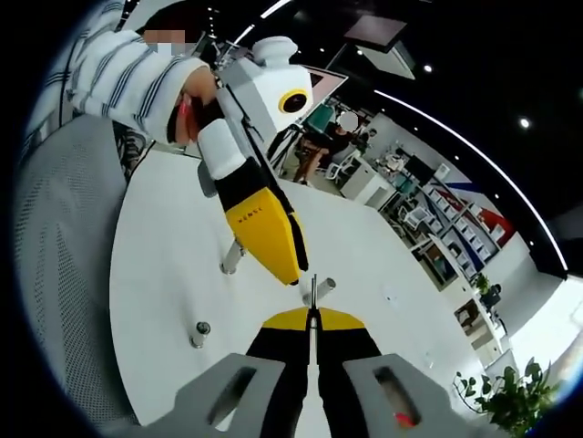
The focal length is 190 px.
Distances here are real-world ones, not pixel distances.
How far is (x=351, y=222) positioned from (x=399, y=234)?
388.3 centimetres

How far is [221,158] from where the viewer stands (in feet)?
0.309

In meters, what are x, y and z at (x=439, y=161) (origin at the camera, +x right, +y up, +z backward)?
(3.718, 1.683, -4.142)

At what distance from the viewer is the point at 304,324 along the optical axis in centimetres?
8.8

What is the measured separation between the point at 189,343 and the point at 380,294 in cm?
45.9

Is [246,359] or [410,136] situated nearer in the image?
[246,359]

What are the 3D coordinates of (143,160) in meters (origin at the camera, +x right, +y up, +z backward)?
(-0.363, 0.143, -0.305)

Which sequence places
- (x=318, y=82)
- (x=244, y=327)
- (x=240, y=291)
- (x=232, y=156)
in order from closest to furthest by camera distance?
(x=232, y=156)
(x=244, y=327)
(x=240, y=291)
(x=318, y=82)

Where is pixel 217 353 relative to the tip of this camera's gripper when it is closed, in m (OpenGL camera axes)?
(-0.105, -0.090, -0.046)

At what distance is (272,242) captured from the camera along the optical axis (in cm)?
9.8

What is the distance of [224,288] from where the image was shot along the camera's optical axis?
0.245 m

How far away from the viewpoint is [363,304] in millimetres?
397

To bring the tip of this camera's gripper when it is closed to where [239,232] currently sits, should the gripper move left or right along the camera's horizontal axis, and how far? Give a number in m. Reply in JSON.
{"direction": "left", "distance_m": 0.037}

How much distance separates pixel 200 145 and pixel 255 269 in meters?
0.244

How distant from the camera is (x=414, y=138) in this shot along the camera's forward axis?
15.104ft

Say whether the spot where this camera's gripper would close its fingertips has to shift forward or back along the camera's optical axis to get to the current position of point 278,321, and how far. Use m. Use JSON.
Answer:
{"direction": "back", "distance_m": 0.036}

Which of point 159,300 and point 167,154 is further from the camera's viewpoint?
point 167,154

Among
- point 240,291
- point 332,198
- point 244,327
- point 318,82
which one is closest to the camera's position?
point 244,327

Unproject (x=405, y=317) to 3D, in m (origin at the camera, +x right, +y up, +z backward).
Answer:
(0.293, -0.269, -0.452)

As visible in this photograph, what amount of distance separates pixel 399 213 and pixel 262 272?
458.8cm

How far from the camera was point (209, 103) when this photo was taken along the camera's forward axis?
0.102 meters

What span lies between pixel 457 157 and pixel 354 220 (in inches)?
210.00

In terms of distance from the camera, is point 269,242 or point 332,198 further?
point 332,198

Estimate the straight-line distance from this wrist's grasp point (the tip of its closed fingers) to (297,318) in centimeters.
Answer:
3.3

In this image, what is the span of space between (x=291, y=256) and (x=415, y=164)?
4032mm

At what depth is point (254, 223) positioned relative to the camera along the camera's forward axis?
96 millimetres

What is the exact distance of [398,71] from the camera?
2183mm
